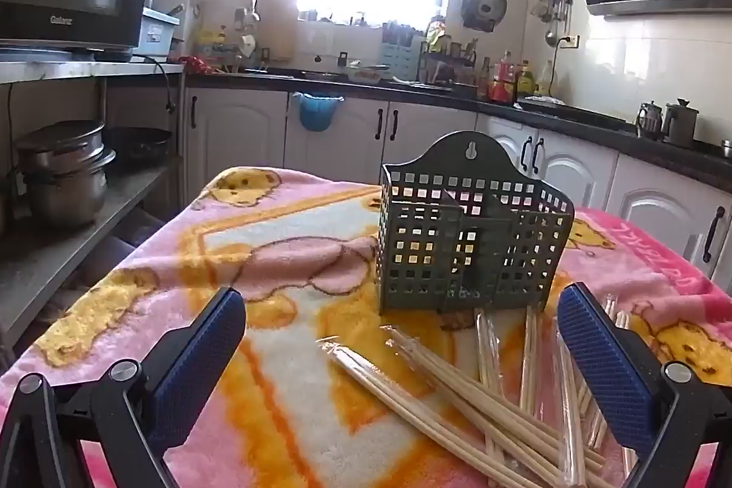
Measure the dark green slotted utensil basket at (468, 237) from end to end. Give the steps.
Actual size ≈ 17.6 cm
Edge pixels: (474, 311), (477, 132)
Size in the image = √((477 - 474)² + (311 - 132)²) = 179 px
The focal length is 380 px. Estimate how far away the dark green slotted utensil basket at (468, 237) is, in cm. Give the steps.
Depth = focal length · actual size / size in the image = 380 · 17.6 / 179 = 37.4 cm
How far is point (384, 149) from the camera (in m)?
1.594
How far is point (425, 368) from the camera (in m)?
0.258
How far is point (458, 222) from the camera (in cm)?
32.0
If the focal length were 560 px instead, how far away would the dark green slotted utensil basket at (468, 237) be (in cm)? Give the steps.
Depth = focal length · actual size / size in the image = 560 · 17.6 / 179 = 55.1 cm
